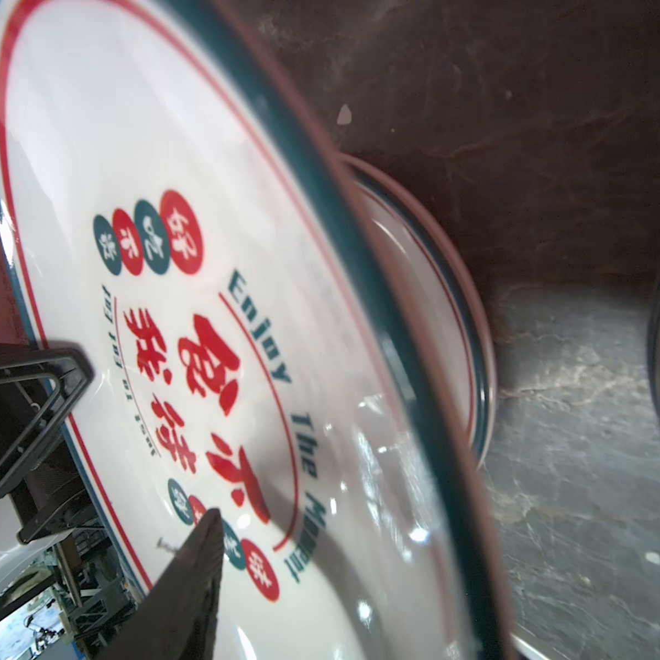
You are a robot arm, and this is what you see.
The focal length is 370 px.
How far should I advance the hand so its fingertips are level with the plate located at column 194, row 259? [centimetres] 1.6cm along the approach axis.
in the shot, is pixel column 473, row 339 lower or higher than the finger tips In the shot, pixel column 473, row 339 appears higher than the finger tips.
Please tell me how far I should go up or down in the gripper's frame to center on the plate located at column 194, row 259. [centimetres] You'd move 6.2cm up.
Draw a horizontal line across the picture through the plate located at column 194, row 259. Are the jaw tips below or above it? In the picture, the jaw tips are below the plate located at column 194, row 259.
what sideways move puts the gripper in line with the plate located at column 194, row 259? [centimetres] Just about 2.2cm left.
